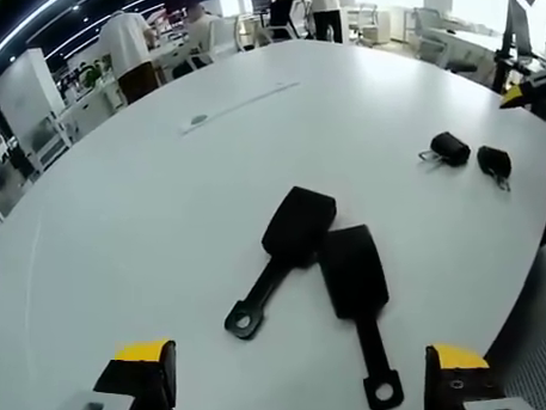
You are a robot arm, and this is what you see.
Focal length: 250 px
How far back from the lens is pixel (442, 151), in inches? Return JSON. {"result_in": 11}
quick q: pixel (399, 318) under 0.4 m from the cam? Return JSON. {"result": true}
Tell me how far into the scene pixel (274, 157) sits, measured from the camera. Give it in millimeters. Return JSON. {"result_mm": 367}
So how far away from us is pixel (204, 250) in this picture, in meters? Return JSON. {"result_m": 0.28}
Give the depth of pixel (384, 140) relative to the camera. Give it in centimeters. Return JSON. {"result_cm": 35}
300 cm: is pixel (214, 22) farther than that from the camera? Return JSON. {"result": false}
